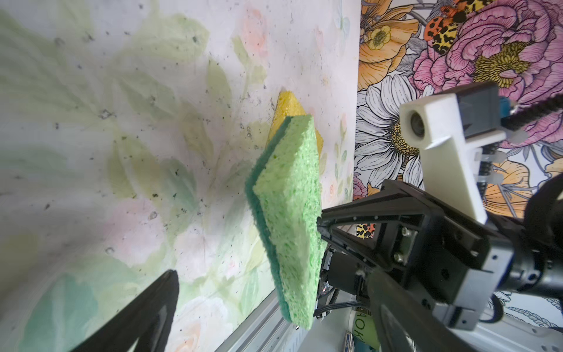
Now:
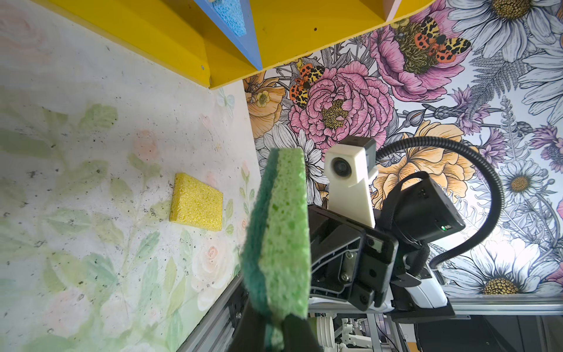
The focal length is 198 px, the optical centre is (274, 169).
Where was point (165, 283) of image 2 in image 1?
[249, 231]
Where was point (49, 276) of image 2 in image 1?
[115, 171]
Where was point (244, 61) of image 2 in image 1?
out of view
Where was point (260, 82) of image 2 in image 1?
[381, 13]
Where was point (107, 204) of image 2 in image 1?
[200, 96]
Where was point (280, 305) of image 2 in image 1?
moved
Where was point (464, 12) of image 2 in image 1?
out of view
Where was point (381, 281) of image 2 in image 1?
moved
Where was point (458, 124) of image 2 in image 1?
out of view
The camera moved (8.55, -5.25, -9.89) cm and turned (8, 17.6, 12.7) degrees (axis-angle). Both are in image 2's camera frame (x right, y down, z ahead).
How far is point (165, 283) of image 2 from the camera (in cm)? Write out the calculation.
Same point in image 1: (249, 231)
Lens distortion: small, but non-square pixels can throw off triangulation
Depth by eye ≈ 28.2 cm
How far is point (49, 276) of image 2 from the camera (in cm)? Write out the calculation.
Same point in image 1: (115, 171)
Lens distortion: small, but non-square pixels can throw off triangulation
Depth by eye ≈ 17.6 cm
